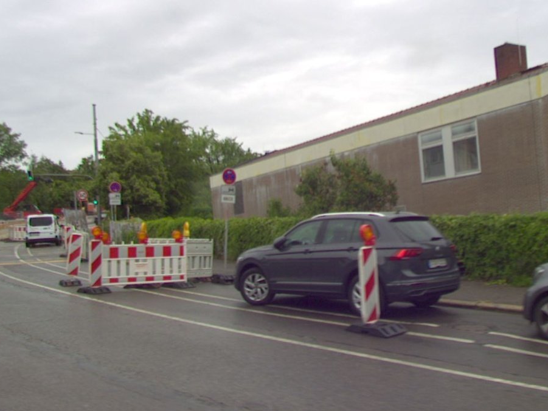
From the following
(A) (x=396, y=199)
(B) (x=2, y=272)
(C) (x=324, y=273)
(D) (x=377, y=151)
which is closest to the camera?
(C) (x=324, y=273)

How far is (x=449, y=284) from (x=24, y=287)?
10.9 meters

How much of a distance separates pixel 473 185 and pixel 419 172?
299cm

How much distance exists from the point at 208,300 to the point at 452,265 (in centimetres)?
500

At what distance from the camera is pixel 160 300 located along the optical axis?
40.6ft

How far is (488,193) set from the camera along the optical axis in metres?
22.3

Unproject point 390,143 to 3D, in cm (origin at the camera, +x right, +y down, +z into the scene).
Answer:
(528, -272, 2693)

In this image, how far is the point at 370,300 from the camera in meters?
9.15

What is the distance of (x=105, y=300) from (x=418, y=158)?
1668 centimetres

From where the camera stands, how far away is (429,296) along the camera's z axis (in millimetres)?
9360

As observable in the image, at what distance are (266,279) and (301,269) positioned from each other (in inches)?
34.4

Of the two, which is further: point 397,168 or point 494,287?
point 397,168

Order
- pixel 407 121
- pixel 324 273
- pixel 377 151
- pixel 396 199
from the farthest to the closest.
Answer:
pixel 377 151 > pixel 407 121 > pixel 396 199 > pixel 324 273

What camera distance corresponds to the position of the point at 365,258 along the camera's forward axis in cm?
823

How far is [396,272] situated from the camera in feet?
29.3

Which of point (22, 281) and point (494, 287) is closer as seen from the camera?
point (494, 287)

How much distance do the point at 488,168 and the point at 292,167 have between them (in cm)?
1381

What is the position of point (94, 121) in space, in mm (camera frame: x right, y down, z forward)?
(-15746, -7209, 55362)

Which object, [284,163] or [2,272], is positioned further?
[284,163]

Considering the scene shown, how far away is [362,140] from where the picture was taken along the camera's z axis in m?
28.6

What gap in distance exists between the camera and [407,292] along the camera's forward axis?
8.86m

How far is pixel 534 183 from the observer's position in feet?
67.5

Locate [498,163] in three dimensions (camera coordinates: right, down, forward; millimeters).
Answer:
(8334, -1508, 21898)
